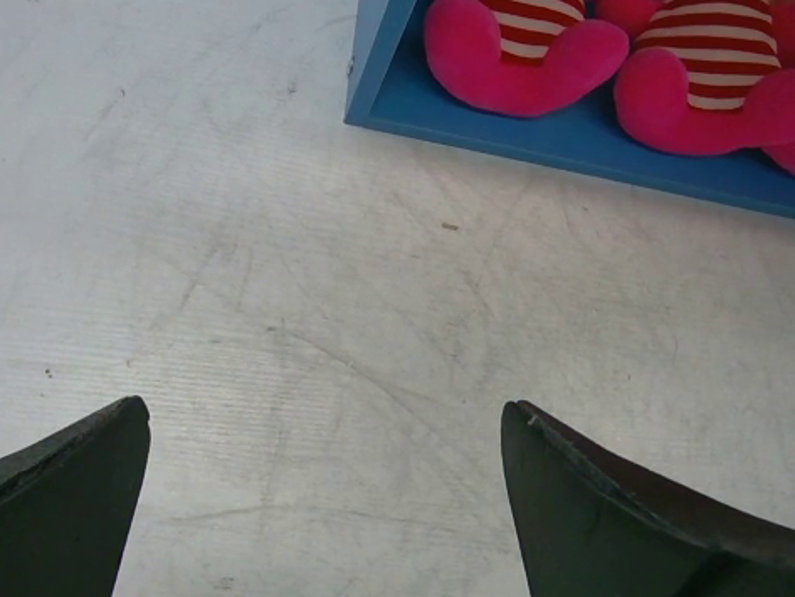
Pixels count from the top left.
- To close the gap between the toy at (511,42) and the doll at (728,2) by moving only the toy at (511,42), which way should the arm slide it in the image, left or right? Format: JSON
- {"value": "right"}
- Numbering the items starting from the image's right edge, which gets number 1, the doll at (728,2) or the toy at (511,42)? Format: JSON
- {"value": "the doll"}
